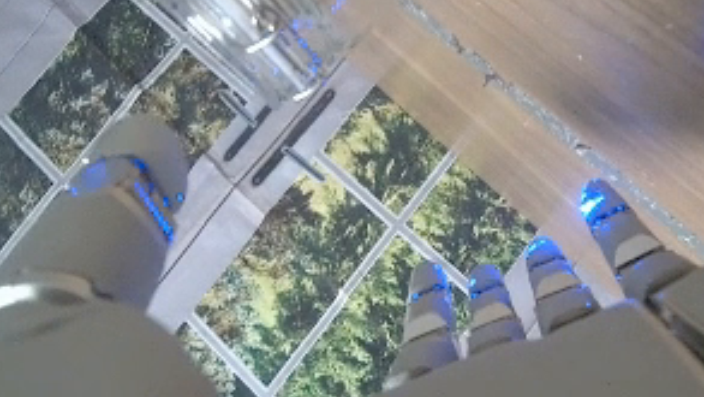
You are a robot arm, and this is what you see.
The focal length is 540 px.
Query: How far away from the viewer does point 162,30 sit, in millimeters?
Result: Its depth is about 700 millimeters.
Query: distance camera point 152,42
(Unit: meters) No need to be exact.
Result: I'd estimate 0.70 meters.
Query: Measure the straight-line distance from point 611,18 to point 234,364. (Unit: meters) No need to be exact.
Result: I get 0.50 meters.
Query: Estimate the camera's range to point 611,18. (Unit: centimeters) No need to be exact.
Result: 15 centimeters, roughly.
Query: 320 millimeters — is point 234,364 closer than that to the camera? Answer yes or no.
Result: no
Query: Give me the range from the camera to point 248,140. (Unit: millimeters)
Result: I'd say 628 millimeters.
